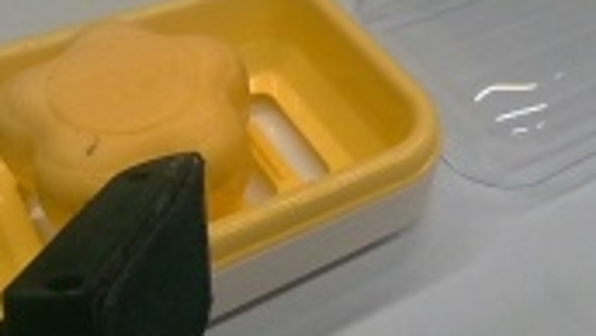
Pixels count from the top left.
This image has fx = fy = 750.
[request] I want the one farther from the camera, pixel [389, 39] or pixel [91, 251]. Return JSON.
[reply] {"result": "pixel [389, 39]"}
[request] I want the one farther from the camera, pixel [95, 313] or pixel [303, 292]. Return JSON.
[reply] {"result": "pixel [303, 292]"}
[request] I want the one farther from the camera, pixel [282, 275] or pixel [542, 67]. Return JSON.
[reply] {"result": "pixel [542, 67]"}
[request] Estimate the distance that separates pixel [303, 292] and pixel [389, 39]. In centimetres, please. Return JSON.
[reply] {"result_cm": 11.5}
